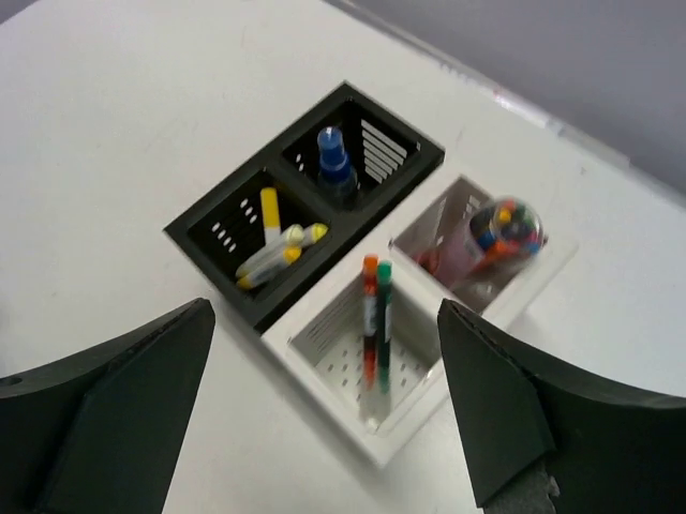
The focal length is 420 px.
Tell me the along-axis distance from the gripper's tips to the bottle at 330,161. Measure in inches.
6.6 inches.
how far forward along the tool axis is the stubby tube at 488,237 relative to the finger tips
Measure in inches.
3.7 inches.
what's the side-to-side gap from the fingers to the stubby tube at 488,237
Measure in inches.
3.7 inches to the right.
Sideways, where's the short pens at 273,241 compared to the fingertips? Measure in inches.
1.8 inches to the left.
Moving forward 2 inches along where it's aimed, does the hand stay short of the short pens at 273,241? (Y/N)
Y.
